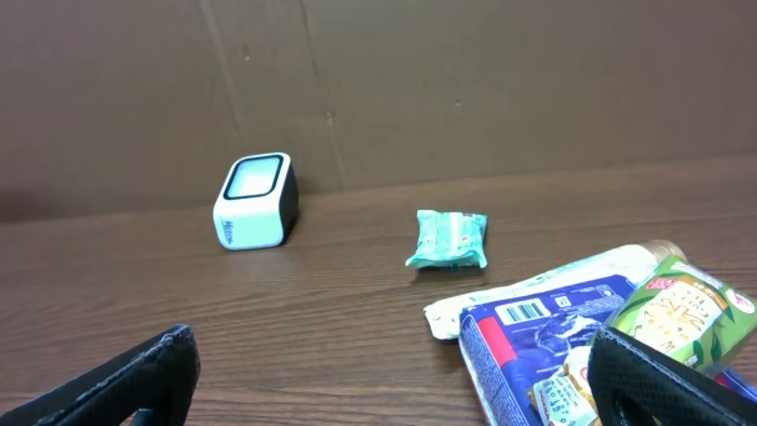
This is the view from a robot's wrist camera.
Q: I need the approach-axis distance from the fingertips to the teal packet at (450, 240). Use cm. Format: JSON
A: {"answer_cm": 29.7}
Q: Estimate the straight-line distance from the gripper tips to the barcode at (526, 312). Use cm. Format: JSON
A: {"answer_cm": 20.2}
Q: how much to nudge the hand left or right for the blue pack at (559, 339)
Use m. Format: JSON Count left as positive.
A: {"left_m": -0.100}
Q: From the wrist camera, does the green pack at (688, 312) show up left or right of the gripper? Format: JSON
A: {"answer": "right"}
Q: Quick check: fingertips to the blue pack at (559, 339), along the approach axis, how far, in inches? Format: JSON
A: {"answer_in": 4.5}
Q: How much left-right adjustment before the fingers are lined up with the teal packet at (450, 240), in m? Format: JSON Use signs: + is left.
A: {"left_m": -0.060}
